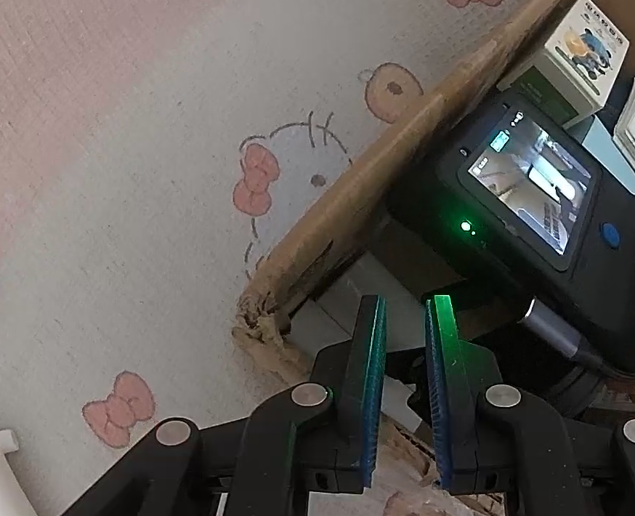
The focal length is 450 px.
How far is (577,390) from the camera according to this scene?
0.144 m

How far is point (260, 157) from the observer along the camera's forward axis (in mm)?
324

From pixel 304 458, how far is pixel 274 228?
250mm

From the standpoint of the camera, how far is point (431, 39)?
0.353m

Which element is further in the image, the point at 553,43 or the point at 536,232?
the point at 553,43

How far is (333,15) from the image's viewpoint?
1.161 ft

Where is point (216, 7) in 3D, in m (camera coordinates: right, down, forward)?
(-0.095, -0.204, 0.328)

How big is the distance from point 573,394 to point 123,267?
0.273 m

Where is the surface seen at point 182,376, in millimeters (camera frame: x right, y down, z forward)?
(-92, 80, 284)

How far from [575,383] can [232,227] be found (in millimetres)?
239

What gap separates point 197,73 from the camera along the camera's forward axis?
1.052 feet

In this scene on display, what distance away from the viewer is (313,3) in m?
0.350

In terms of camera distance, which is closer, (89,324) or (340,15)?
(89,324)

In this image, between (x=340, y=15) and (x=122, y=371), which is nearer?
(x=122, y=371)

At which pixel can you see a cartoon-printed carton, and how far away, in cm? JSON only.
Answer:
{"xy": [588, 52], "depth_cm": 19.7}

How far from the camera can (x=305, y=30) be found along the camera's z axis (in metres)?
0.347

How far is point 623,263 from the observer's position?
0.477 ft

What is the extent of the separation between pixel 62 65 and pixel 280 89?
17.9 centimetres
